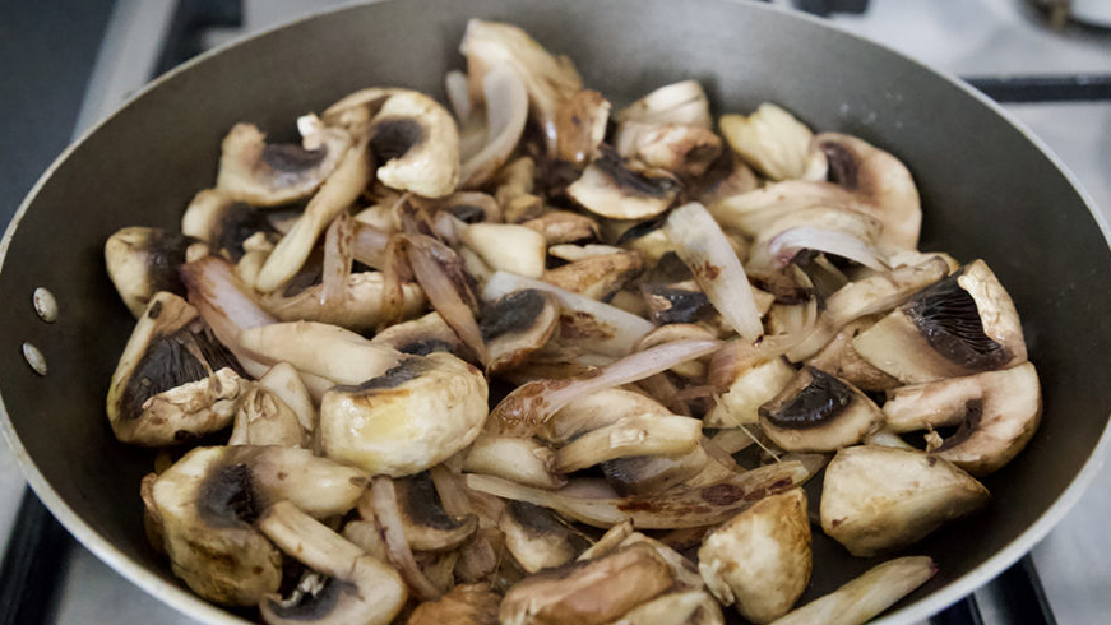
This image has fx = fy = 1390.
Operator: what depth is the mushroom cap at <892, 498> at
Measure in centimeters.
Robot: I'd estimate 33.0 cm.
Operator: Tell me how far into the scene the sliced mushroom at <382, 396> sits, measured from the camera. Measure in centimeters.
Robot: It's about 32.6 cm away.
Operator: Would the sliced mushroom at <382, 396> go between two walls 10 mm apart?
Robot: No.
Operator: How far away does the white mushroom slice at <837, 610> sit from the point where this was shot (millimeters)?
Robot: That's 316 mm.
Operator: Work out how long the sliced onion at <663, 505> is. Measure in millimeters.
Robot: around 87 mm
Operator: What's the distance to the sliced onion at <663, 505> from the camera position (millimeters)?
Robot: That's 337 mm.
